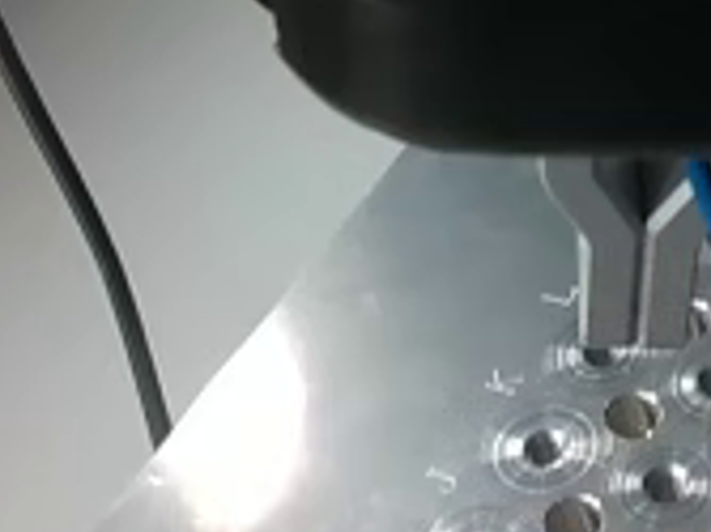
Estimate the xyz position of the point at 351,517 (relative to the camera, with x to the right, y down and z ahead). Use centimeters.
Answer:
(-0.1, 3.8, 19.7)

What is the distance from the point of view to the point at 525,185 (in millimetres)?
237

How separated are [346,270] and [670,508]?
8.0 centimetres

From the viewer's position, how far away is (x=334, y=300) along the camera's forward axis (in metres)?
0.231

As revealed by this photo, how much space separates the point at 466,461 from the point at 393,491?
0.012 m

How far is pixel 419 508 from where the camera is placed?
7.61 inches

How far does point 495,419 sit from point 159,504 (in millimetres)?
55

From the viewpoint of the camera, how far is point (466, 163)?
247mm

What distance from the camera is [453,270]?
0.227m

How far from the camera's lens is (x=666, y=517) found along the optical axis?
0.179m

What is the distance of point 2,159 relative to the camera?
1492mm

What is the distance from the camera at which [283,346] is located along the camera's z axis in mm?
227

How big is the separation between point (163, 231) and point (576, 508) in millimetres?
1154

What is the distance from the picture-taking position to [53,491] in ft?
3.677

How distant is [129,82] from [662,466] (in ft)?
4.637

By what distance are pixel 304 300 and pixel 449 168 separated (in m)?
0.039

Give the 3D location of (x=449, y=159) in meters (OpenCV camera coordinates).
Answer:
(0.018, -0.021, 0.249)

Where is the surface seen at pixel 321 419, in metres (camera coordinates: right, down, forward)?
(-0.005, 0.025, 0.212)
